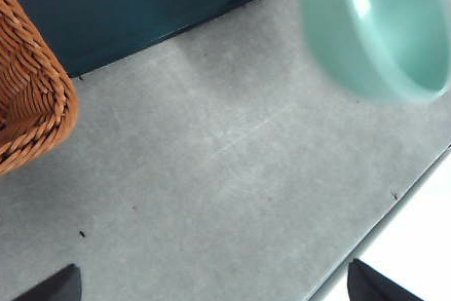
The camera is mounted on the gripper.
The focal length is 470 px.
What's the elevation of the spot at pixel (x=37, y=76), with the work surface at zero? Relative to the work surface, the height of the spot at pixel (x=37, y=76) is 2.2 in.
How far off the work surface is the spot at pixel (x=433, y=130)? Measured up from the work surface, the spot at pixel (x=433, y=130) is at 0.0 in.
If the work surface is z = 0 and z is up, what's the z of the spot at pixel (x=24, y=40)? Relative to the work surface, the height of the spot at pixel (x=24, y=40) is 2.4 in.
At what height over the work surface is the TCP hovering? The fingertips are 8.9 in off the work surface.
